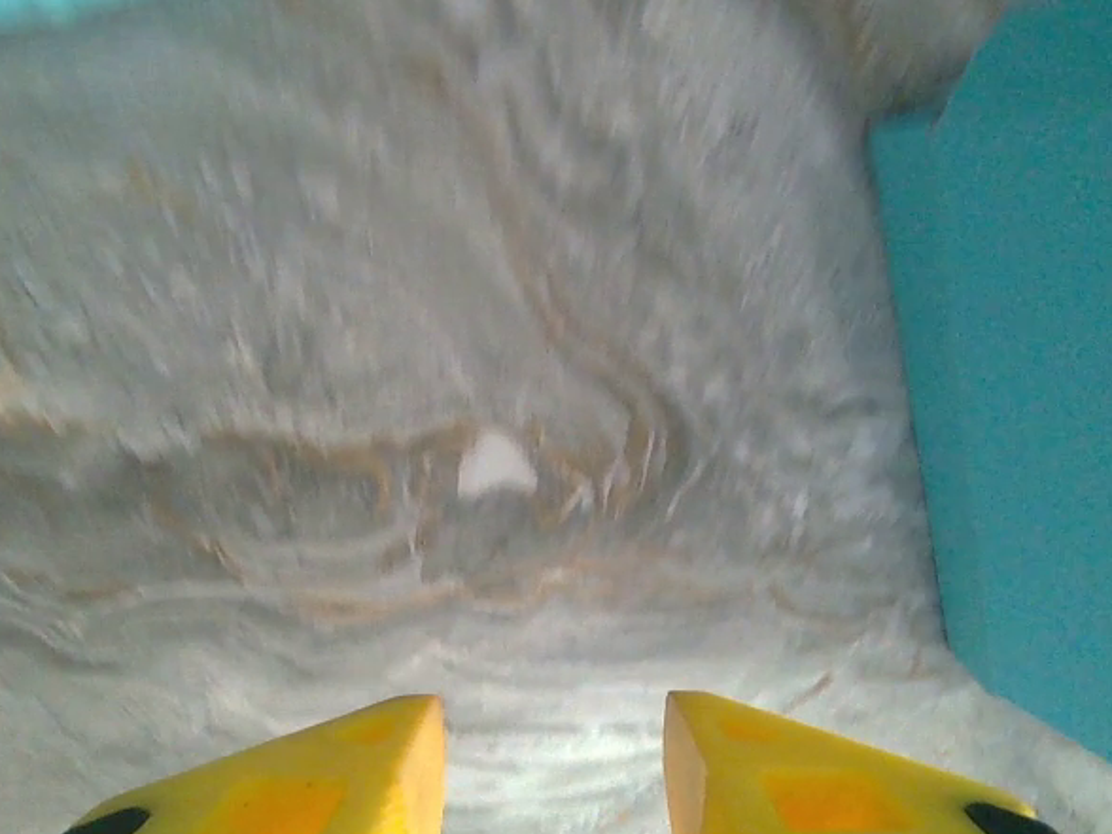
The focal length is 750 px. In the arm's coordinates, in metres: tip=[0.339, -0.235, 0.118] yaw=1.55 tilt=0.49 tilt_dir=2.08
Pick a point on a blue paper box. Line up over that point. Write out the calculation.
Blue paper box: at (1008, 188)
Spot straight below the gripper: (382, 525)
Gap right in the image ≈ 0.137 m
Gap up in the image ≈ 0.079 m
Image right, in the arm's axes = (cos(yaw), sin(yaw)) = (cos(1.55), sin(1.55)) = (0.021, 1.000)
Image up, in the arm's axes = (-sin(yaw), cos(yaw)) = (-1.000, 0.021)
Move = gap right × image right + gap up × image up = 0.137 × (0.021, 1.000) + 0.079 × (-1.000, 0.021) = (-0.076, 0.139) m
Goal = tip + move = (0.339, -0.235) + (-0.076, 0.139) = (0.263, -0.096) m
Distance to move = √((-0.076)² + 0.139²) = 0.158 m
Lined up already (within 0.02 m)? 0.158 ≥ 0.02, so no
